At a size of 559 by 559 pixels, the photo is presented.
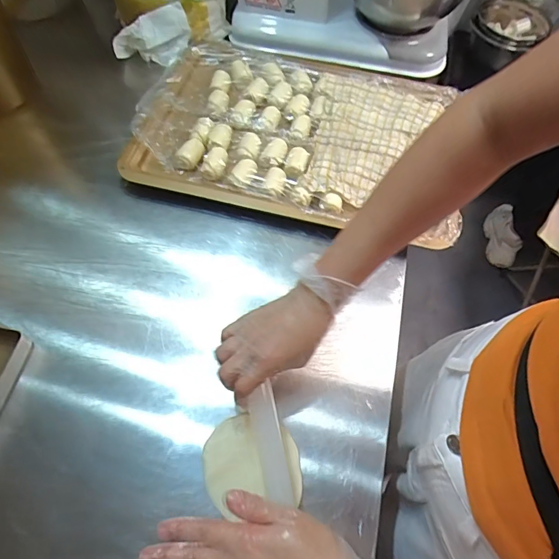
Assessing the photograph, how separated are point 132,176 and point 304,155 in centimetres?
24.9

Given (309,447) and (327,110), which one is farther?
(327,110)

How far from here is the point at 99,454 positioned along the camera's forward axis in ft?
1.424

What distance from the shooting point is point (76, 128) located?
66.5cm

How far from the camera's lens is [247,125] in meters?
0.637

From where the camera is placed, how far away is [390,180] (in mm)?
367

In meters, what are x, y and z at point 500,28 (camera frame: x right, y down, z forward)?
(0.790, -0.897, 1.463)

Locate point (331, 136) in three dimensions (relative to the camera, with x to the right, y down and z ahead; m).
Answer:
(0.079, -0.217, 0.622)

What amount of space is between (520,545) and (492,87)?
0.335 metres

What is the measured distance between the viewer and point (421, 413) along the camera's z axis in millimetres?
461

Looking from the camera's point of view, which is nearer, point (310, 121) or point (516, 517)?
point (516, 517)

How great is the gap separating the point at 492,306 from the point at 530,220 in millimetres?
341

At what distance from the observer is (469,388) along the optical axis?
1.147 feet

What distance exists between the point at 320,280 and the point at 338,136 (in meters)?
0.325

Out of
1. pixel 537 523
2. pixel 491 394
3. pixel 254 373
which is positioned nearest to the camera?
pixel 537 523

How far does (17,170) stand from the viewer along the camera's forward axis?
0.777m

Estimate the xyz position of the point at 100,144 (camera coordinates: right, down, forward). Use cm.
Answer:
(-28.3, -21.4, 64.9)

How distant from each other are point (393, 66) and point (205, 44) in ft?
1.131

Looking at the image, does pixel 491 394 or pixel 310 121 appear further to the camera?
pixel 310 121

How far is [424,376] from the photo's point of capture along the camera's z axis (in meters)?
0.512

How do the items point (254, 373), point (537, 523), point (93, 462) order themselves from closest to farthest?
point (537, 523) < point (254, 373) < point (93, 462)

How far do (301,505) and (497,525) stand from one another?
18.3 cm

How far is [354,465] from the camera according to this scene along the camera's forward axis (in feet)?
1.400
